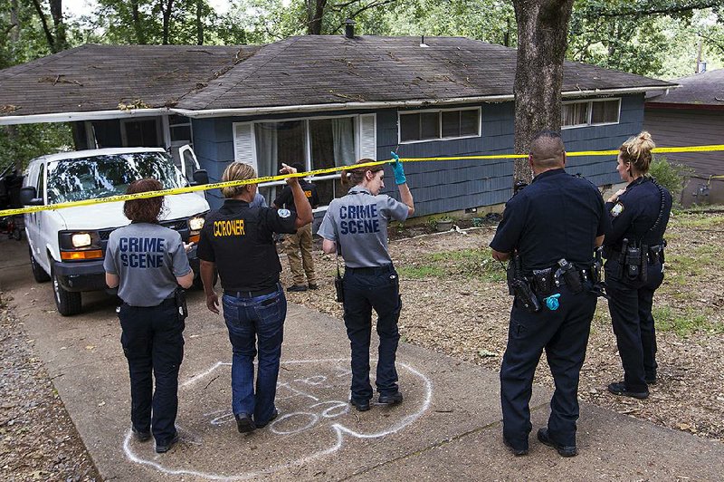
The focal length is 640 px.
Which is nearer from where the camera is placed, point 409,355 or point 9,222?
point 409,355

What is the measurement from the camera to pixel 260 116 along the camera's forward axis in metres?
11.5

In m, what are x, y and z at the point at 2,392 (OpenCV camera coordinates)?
(-3.15, 1.33, 5.62)

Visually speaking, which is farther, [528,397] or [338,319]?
[338,319]

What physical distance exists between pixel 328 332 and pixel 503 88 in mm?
9254

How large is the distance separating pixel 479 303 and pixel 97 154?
5.42m

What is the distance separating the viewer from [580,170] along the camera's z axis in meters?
16.3

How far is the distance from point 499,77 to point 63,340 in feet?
36.6

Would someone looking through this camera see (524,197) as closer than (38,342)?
Yes

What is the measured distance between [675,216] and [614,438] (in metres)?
11.3

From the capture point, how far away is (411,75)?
1376cm

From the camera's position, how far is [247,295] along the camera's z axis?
438cm

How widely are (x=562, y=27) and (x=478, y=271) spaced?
11.1 feet

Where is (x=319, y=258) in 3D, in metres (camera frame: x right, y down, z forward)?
(-0.70, 0.29, 10.70)

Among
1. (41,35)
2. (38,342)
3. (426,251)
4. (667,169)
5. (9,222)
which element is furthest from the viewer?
(41,35)

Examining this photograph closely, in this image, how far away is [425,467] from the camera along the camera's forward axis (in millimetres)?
3945

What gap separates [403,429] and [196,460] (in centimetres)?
139

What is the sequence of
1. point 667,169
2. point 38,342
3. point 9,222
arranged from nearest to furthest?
point 38,342
point 9,222
point 667,169

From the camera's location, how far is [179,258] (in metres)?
4.20

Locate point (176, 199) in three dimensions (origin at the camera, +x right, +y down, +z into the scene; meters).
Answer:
(-2.36, -0.53, 8.20)

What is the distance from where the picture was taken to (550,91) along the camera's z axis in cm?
839

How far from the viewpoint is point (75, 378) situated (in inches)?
228

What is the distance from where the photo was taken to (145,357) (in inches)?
171
